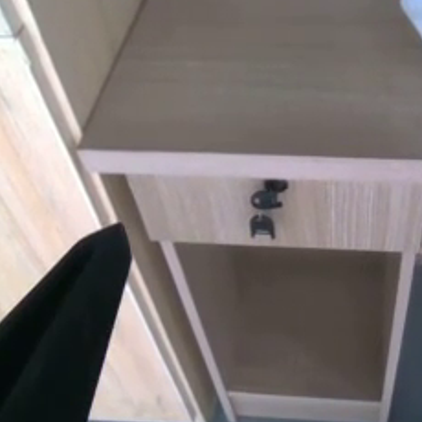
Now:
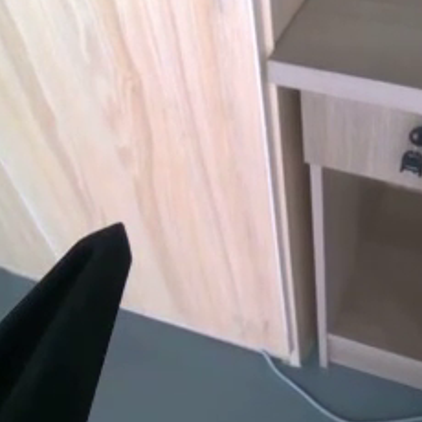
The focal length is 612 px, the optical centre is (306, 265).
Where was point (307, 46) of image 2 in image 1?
[119, 126]
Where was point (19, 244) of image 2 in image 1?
out of view
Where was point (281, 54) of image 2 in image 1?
[92, 140]
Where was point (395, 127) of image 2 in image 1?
[235, 194]
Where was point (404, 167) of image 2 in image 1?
[255, 232]
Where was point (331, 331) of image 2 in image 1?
[230, 389]
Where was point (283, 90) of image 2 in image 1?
[106, 177]
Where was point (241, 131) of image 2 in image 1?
[71, 223]
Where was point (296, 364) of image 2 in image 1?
out of view
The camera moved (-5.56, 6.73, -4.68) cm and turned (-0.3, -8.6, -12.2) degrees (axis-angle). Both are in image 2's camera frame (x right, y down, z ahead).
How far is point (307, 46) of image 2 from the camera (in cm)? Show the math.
Match in image 1: (119, 126)
Lens distortion: small
Corrected for the turn = (119, 126) rotated by (0.3, 8.6, 12.2) degrees = (247, 101)
Parallax in x = 247 - 307 = -60 px
Pixels from centre = 247 - 306 = -59 px
Depth = (focal length · move right - pixels from centre · move ahead) / parallax = (612 · (-5.56) - (-59) · (-4.68)) / (-60) = (-3402.72 - 276.12) / (-60) = -3678.84 / (-60) = 61.3 cm
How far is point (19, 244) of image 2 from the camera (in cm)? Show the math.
Match in image 1: out of view, so can't triangulate
Depth ≈ 108.7 cm
